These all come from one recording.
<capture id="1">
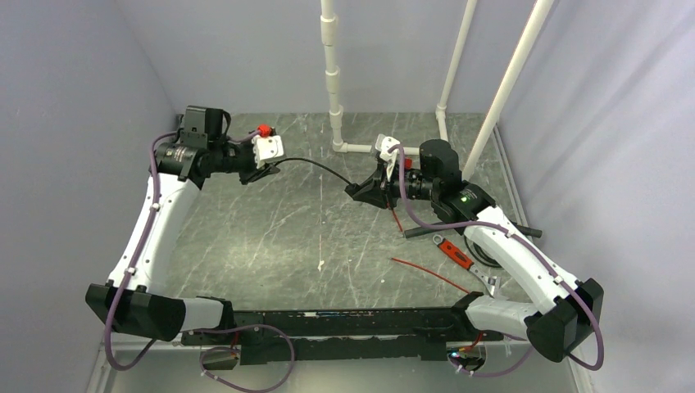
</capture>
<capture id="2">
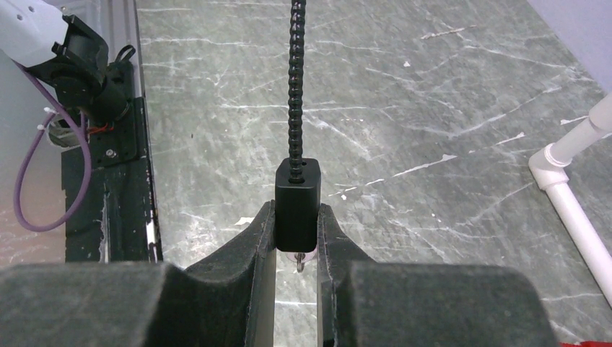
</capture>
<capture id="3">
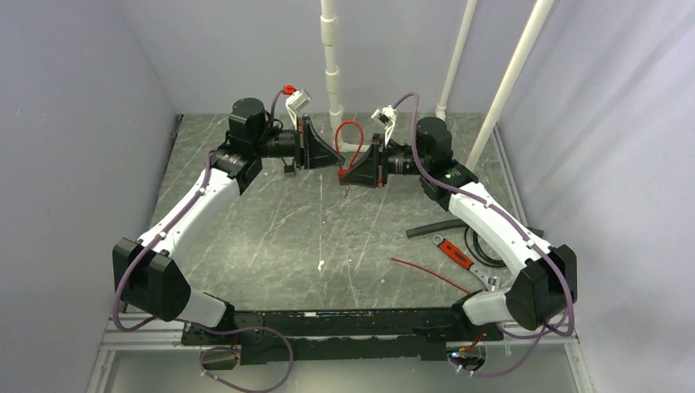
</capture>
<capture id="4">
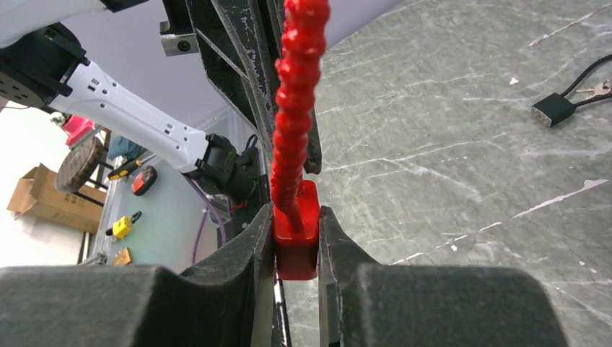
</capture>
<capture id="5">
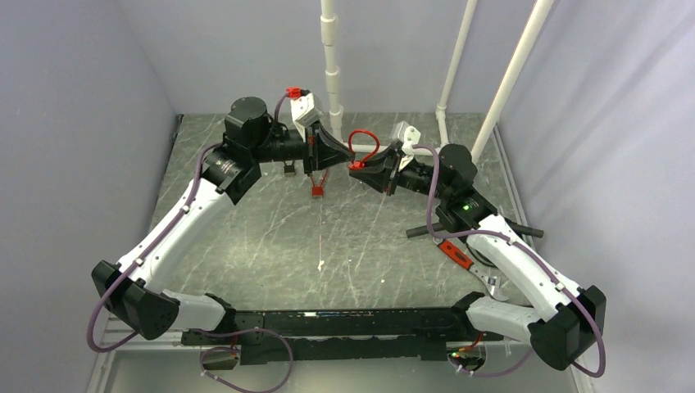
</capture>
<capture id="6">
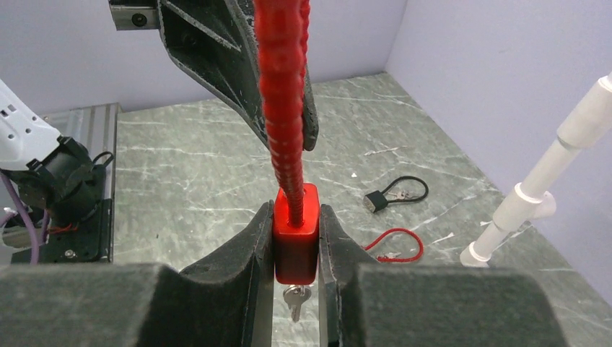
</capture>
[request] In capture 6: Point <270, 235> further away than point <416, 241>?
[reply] No.
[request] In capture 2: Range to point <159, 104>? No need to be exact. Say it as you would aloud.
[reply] Five hundred twelve millimetres.
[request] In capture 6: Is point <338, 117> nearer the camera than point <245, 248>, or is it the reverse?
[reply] Point <245, 248>.
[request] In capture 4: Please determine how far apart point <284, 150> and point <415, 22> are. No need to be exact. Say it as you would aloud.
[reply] Six hundred thirty-nine millimetres.
